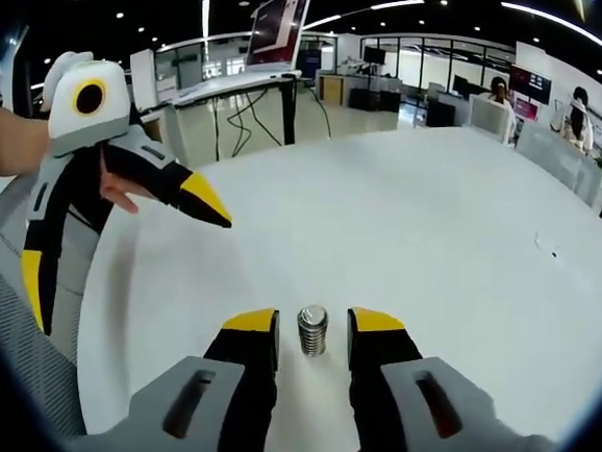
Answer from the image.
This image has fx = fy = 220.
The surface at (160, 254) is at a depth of 213 mm.
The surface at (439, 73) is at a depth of 3607 mm.
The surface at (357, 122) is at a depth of 3500 mm.
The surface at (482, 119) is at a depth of 1356 mm.
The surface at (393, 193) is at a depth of 289 mm.
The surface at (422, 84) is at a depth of 4064 mm.
